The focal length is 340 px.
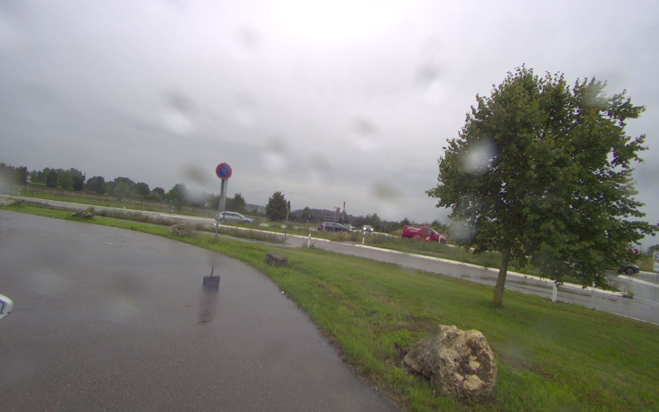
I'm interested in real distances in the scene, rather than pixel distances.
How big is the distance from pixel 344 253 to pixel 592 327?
16.5m

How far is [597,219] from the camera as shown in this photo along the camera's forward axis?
7061 millimetres

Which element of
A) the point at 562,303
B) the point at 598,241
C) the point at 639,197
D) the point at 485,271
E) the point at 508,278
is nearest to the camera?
the point at 639,197

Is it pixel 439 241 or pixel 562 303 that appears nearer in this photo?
pixel 562 303

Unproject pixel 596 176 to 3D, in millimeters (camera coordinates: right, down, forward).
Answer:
(5652, -795, 7217)

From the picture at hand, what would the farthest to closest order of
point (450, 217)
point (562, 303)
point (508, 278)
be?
point (562, 303) > point (450, 217) > point (508, 278)

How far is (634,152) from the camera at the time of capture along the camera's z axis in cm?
683

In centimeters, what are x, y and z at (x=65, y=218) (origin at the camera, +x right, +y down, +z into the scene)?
(-1169, 13, 1493)

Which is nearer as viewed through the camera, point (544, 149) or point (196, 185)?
point (544, 149)

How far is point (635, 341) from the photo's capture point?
283 inches

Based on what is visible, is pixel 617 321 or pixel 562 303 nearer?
pixel 617 321

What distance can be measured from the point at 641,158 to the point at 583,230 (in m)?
1.74

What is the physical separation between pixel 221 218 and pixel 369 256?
25.5m

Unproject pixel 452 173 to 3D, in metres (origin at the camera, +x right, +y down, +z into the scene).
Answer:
(3.05, -1.01, 8.51)

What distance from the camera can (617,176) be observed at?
7.42m

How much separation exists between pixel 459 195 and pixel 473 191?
413 mm

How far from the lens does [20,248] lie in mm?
7276

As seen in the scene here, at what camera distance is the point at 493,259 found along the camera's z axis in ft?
84.1

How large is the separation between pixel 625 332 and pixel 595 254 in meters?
3.41

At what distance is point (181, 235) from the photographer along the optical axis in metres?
12.6

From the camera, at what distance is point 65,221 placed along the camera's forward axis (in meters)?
13.8

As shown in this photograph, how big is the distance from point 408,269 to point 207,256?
39.9ft

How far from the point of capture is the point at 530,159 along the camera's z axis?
7656mm
